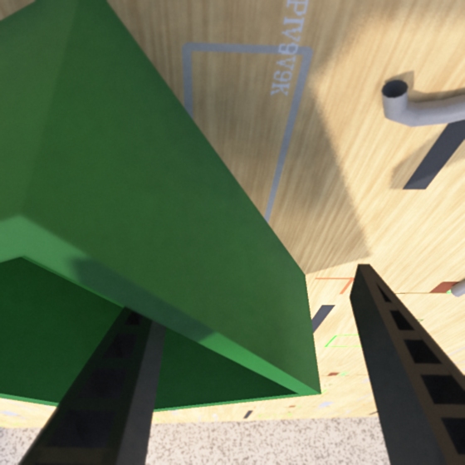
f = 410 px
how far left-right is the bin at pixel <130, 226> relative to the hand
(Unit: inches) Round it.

Best guess: 1 inch left.

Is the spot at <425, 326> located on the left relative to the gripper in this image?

No

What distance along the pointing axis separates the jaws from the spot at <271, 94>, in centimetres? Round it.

1 centimetre.

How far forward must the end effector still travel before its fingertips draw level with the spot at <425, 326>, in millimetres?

Approximately 93 millimetres.

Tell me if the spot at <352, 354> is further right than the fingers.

Yes

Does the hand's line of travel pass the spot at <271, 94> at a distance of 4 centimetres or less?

No

